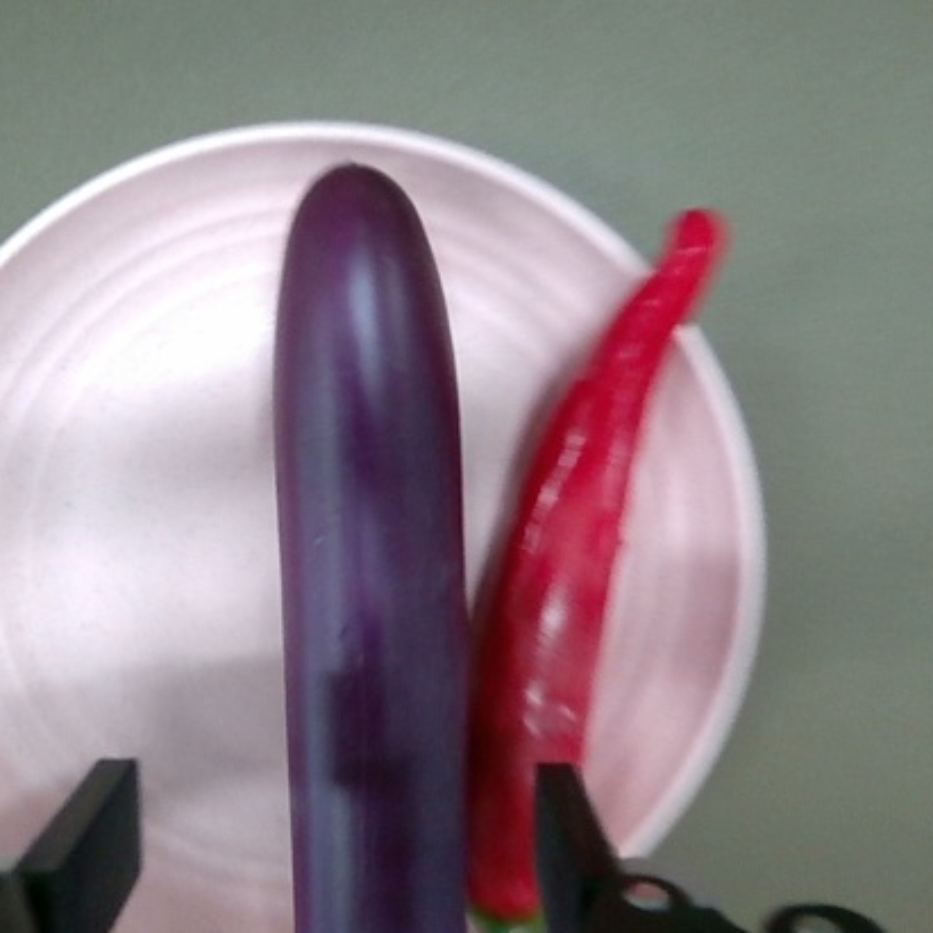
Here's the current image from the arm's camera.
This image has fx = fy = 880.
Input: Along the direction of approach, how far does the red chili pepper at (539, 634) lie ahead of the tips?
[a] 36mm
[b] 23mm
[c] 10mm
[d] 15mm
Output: [a] 36mm
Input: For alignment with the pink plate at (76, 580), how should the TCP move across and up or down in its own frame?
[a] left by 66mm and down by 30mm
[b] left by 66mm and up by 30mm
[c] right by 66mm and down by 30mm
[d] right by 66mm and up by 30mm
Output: [b] left by 66mm and up by 30mm
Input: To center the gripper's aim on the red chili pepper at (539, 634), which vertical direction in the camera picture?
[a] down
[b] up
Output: [b] up
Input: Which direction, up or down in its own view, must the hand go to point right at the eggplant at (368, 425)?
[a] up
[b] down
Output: [a] up
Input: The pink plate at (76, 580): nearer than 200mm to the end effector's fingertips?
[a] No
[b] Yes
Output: [b] Yes
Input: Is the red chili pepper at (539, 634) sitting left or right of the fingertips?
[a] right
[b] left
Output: [a] right
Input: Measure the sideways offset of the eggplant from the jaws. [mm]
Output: right by 6mm
